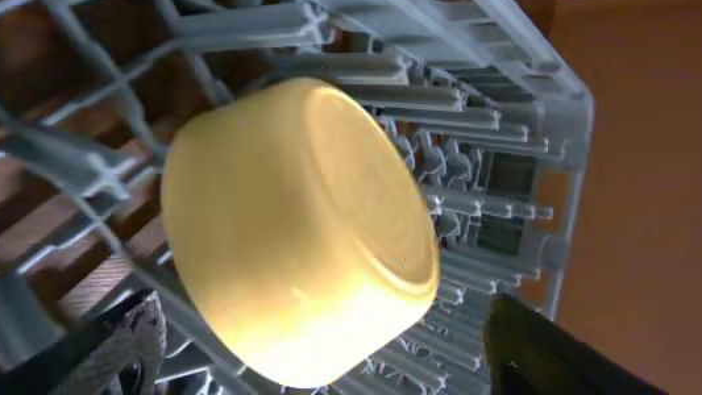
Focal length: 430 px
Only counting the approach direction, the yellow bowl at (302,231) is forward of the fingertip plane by 0.034 m.
